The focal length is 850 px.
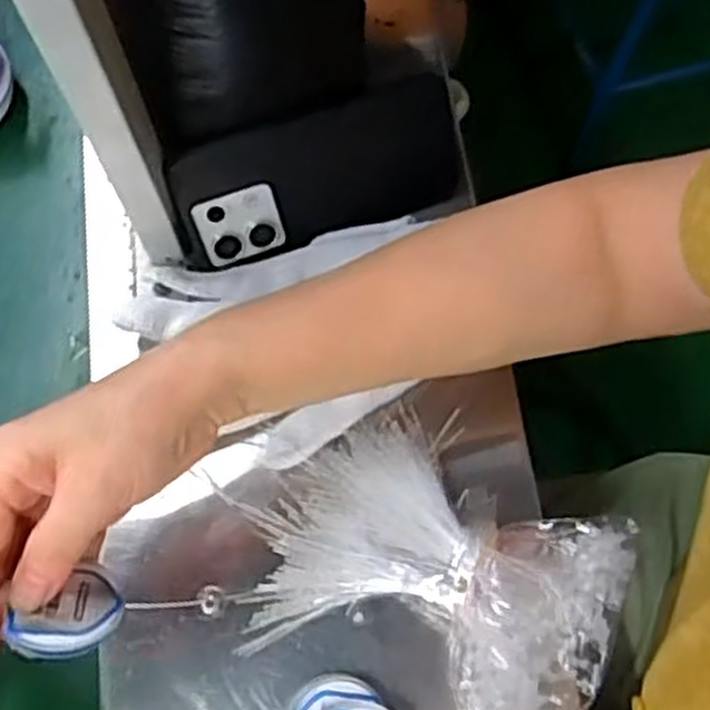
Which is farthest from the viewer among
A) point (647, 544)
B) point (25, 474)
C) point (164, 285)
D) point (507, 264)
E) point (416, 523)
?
point (647, 544)

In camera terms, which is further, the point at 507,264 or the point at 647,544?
the point at 647,544

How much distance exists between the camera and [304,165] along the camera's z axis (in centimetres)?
48.4

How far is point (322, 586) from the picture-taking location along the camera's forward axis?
435mm

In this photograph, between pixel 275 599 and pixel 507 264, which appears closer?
pixel 507 264

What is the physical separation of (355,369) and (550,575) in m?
0.148

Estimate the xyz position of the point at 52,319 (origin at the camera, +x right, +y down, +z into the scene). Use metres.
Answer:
(-0.183, -0.022, 0.527)

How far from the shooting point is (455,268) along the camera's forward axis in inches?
14.74

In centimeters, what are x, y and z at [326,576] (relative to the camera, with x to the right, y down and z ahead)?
(-1.4, 11.3, 43.5)

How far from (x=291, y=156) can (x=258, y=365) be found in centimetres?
16.2

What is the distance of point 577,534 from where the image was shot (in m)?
0.427

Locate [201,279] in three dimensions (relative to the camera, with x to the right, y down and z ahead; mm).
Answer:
(-88, -43, 492)

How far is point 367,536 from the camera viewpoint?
0.435 m

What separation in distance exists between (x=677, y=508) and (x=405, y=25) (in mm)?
565

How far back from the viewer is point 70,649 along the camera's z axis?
1.116ft

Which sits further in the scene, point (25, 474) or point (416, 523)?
point (416, 523)

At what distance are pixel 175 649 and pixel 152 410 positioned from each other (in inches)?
6.47

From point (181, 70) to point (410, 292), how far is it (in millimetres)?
181

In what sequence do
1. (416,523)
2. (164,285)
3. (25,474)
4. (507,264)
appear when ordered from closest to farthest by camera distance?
(25,474) → (507,264) → (416,523) → (164,285)

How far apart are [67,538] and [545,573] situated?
227 mm

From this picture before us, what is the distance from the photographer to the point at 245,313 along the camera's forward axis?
36.3cm

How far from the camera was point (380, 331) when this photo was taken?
0.374 m

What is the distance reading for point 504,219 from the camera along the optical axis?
1.268 feet
